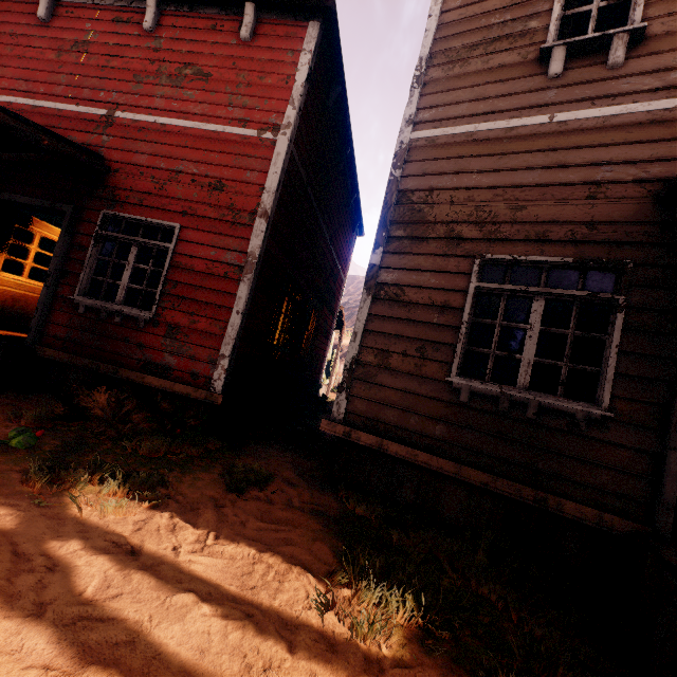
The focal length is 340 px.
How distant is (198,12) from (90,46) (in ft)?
6.65

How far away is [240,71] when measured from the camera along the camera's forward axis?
5445 mm

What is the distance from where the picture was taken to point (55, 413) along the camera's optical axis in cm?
397

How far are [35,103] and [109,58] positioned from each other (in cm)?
152

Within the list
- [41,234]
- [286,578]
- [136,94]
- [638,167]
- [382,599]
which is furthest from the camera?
[41,234]

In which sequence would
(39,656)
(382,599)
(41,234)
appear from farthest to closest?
(41,234) → (382,599) → (39,656)

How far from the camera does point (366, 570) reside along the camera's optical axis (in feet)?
7.73

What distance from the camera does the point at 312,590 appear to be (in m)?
2.22

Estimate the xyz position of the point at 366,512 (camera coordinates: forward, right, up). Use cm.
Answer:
(357, 30, -184)

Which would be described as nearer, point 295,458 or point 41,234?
point 295,458

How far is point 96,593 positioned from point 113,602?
0.12m

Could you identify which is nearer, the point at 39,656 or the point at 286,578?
the point at 39,656

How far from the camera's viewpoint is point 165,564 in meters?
2.13

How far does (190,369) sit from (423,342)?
3.33 metres

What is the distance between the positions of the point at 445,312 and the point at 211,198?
12.9 feet

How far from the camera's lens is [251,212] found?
5.13 meters

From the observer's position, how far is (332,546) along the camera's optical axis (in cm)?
283

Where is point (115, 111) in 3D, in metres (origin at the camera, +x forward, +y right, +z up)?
(5.65, -3.72, 3.79)

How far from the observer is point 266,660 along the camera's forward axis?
5.40 feet

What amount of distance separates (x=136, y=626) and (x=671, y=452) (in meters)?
3.94

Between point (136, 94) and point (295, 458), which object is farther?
point (136, 94)

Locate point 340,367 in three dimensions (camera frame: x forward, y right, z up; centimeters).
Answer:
(2330, 11, -200)

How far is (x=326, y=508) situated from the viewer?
11.6ft
